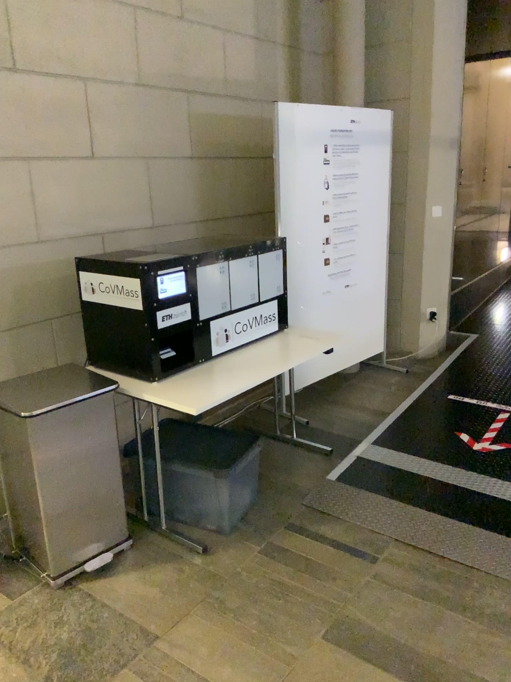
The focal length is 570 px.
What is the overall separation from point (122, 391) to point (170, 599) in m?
0.83

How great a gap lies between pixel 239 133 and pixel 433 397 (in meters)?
2.25

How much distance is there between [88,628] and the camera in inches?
79.8

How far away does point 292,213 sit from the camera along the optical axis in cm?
352

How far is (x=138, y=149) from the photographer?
128 inches

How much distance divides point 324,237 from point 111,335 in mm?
1773

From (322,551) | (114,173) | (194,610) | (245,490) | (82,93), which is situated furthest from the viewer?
(114,173)

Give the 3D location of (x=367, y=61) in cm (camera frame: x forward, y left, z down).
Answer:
(428, -85, -206)

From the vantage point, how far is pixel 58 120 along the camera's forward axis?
2.81 meters

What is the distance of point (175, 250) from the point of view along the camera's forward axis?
3.40 m

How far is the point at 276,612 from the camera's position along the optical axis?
207 cm

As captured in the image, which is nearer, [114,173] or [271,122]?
[114,173]

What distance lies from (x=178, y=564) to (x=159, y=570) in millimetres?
79

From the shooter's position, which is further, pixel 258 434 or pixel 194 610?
pixel 258 434

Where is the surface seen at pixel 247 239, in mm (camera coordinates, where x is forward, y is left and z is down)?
(3920, 47, -648)

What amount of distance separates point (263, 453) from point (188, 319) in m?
1.10

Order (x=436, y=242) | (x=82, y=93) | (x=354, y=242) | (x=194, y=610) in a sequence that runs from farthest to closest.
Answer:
(x=436, y=242)
(x=354, y=242)
(x=82, y=93)
(x=194, y=610)

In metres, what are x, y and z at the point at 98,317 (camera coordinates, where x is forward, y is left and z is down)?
(2.52, 0.69, -0.07)

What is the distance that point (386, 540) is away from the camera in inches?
96.1

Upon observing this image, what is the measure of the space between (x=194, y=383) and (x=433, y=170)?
2.90 metres

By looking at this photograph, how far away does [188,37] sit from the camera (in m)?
3.44

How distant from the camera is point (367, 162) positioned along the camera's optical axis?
401cm
